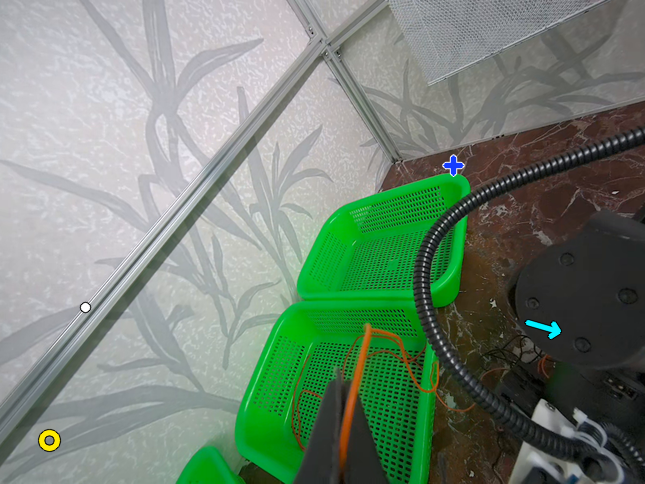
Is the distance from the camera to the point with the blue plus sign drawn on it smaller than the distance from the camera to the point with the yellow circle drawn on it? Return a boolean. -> False
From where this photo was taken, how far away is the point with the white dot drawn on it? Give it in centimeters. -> Depth: 44.2 centimetres.
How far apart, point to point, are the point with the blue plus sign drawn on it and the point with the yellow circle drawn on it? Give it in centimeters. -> I'd say 91.1 centimetres.
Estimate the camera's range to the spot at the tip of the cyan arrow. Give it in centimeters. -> Approximately 12.6 centimetres.
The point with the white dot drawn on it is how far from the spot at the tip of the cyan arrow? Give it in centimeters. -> Looks like 57.3 centimetres.
